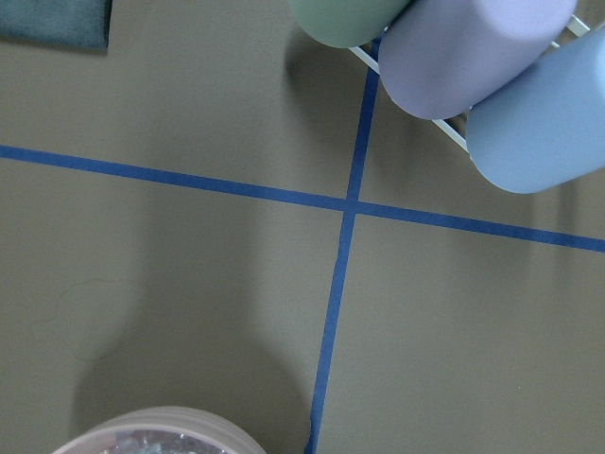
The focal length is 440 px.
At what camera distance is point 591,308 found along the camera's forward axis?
0.36 meters

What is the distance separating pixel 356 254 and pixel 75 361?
0.831 feet

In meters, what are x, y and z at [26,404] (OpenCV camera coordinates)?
(-0.235, 0.152, 0.370)

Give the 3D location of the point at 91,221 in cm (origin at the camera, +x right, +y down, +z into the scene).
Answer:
(-17.6, -0.3, 36.2)

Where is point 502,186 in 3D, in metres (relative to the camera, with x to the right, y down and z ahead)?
(0.132, -0.026, 0.290)

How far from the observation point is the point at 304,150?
35.8 centimetres

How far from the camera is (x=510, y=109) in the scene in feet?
0.82

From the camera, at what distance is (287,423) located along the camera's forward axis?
0.37m

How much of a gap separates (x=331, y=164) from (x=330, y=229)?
0.05 metres

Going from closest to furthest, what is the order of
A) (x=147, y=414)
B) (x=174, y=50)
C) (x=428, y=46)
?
1. (x=428, y=46)
2. (x=147, y=414)
3. (x=174, y=50)

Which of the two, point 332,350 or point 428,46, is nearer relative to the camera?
point 428,46

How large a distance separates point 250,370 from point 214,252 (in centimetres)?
10.4

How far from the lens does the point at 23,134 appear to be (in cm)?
35.9

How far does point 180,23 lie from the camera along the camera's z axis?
1.159 ft

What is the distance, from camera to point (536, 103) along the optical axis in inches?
9.08

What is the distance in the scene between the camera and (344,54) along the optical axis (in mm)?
353

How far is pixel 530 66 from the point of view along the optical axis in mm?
241

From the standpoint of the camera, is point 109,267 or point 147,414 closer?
point 147,414

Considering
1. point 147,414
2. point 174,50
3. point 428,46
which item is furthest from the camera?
point 174,50

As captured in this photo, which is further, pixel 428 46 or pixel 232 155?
pixel 232 155

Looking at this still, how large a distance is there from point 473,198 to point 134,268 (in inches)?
11.23

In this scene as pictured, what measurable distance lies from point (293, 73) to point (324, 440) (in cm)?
30.6

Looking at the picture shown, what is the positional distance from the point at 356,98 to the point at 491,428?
29.8 centimetres
